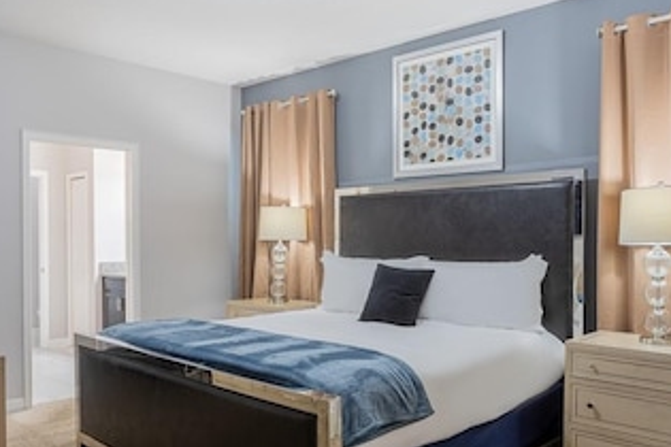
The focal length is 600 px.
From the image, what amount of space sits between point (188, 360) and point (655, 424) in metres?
2.04

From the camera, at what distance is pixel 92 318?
22.8 ft

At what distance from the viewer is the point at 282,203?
5.19 meters

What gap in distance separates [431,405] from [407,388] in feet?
0.49

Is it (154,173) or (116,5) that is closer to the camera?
(116,5)

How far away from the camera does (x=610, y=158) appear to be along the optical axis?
10.5 ft

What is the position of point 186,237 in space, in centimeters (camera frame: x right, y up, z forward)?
(-128, -13, 528)

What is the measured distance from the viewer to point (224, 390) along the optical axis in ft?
7.46

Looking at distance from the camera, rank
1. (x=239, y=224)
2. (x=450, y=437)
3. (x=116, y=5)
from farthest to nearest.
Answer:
(x=239, y=224) > (x=116, y=5) > (x=450, y=437)

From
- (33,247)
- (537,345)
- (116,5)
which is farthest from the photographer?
(33,247)

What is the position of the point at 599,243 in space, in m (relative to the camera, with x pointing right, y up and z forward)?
(1.45, -0.12, 3.23)

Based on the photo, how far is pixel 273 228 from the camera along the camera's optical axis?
481cm

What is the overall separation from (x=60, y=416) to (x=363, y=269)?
7.42 feet

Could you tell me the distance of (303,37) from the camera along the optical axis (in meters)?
4.28

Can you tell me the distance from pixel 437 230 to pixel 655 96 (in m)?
1.47

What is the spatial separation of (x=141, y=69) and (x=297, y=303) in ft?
7.48

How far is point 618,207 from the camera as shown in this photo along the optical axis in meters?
3.17

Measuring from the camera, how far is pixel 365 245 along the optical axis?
4.38m

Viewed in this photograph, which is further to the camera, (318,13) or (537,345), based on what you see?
(318,13)

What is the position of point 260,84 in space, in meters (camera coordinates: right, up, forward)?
(-0.66, 1.25, 5.53)

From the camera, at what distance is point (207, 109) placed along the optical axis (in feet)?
17.9

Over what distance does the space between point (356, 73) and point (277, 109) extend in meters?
0.85

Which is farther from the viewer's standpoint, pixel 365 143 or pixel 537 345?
pixel 365 143
